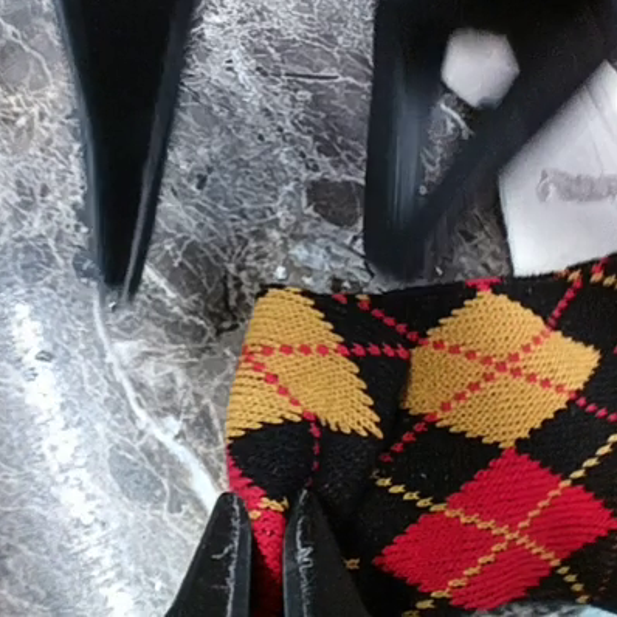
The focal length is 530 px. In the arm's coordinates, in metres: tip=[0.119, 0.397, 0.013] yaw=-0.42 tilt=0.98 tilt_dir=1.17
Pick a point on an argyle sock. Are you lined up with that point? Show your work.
Argyle sock: at (549, 437)
Going straight down, the gripper lands at: (266, 515)
Gap right in the picture ≈ 0.064 m
Gap up in the picture ≈ 0.012 m
Picture right, in the arm's axes = (cos(yaw), sin(yaw)) = (cos(-0.42), sin(-0.42)) = (0.913, -0.408)
Picture up, in the arm's axes = (-sin(yaw), cos(yaw)) = (0.408, 0.913)
Move = gap right × picture right + gap up × picture up = 0.064 × (0.913, -0.408) + 0.012 × (0.408, 0.913) = (0.063, -0.015) m
Target = tip + move = (0.119, 0.397) + (0.063, -0.015) = (0.182, 0.382) m
Distance to move = √(0.063² + (-0.015)²) = 0.065 m
Lined up (within 0.02 m)? 0.065 ≥ 0.02, so no
